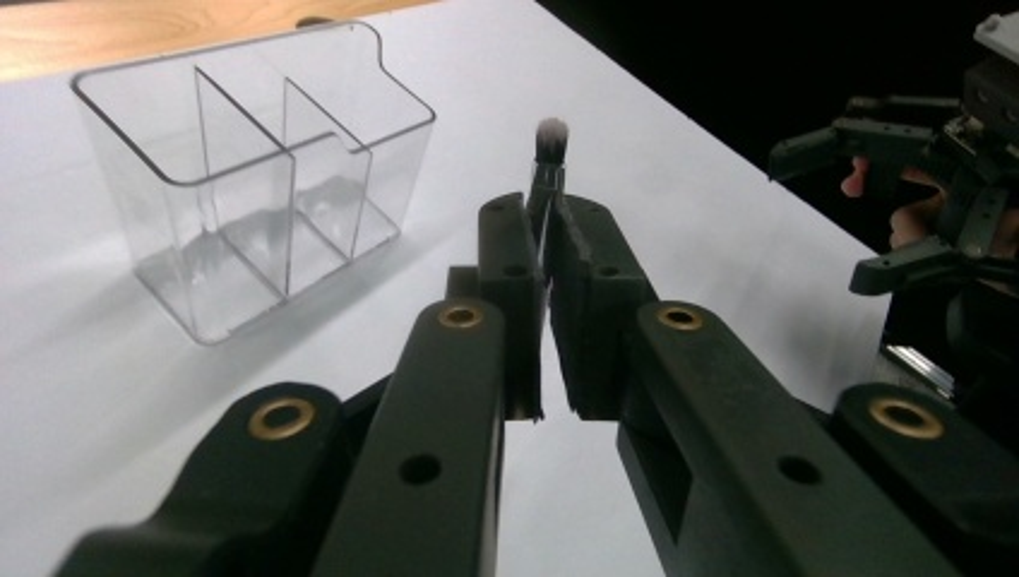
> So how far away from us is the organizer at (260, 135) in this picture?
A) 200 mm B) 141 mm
A
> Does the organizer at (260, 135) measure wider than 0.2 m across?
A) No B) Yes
A
